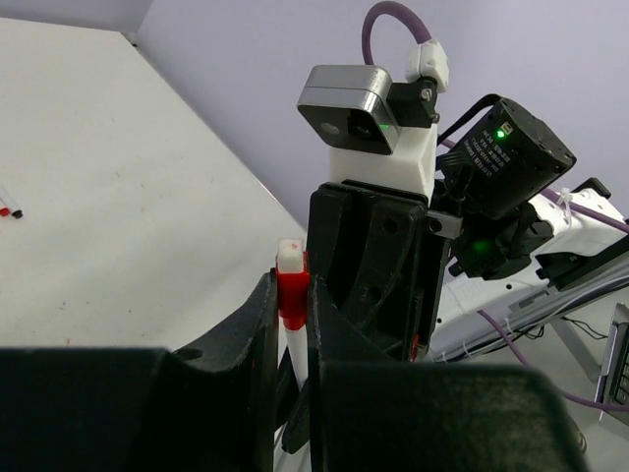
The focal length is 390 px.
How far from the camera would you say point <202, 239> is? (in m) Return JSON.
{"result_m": 0.595}
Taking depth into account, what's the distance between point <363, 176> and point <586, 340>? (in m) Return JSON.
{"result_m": 0.800}
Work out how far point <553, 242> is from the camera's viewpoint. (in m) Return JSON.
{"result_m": 0.372}
